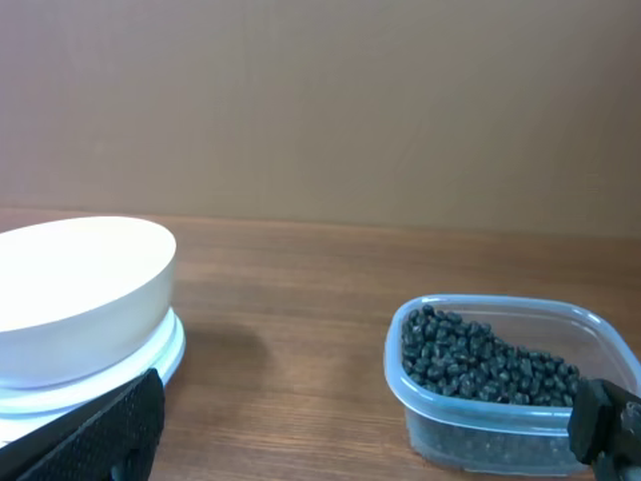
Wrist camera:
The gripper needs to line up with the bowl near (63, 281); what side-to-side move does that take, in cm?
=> Left: 27.2 centimeters
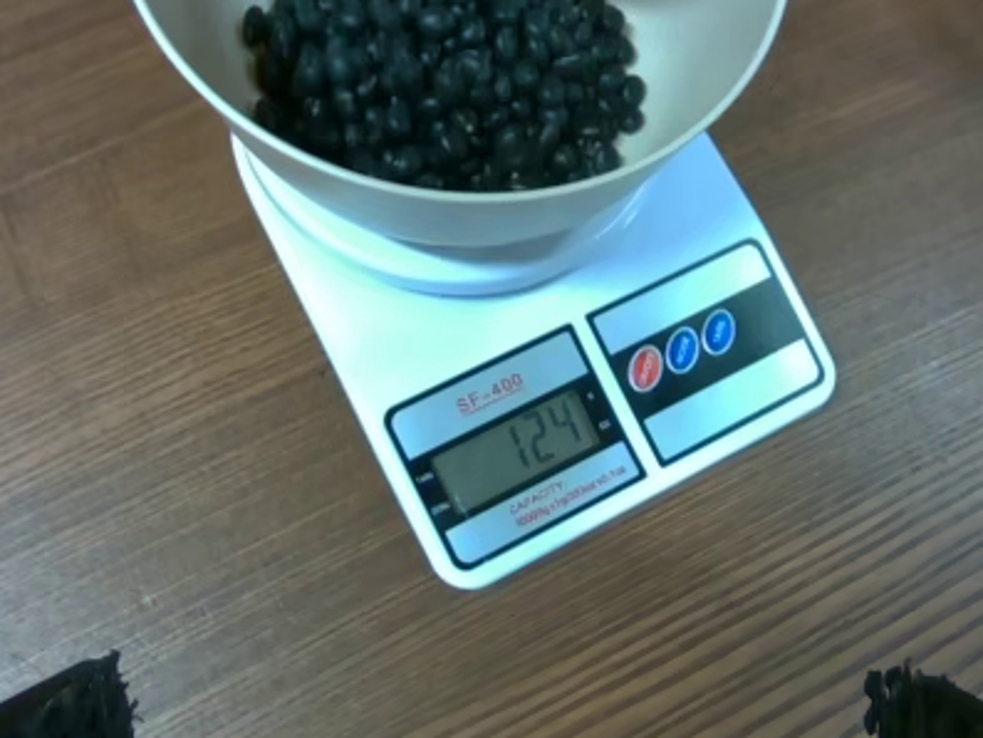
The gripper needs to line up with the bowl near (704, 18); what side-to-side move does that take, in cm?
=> Right: 5.3 centimeters
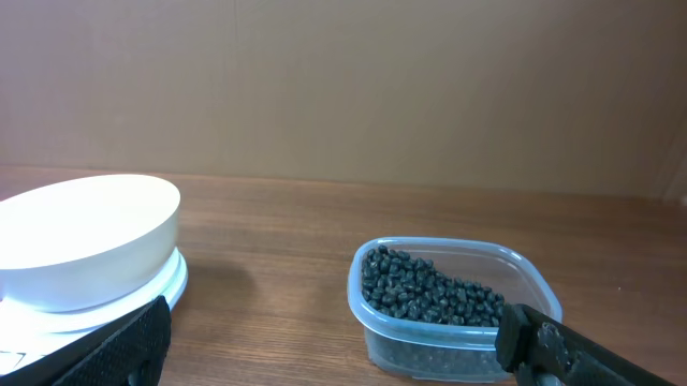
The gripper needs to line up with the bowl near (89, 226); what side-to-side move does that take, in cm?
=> Left: 27.2 centimeters
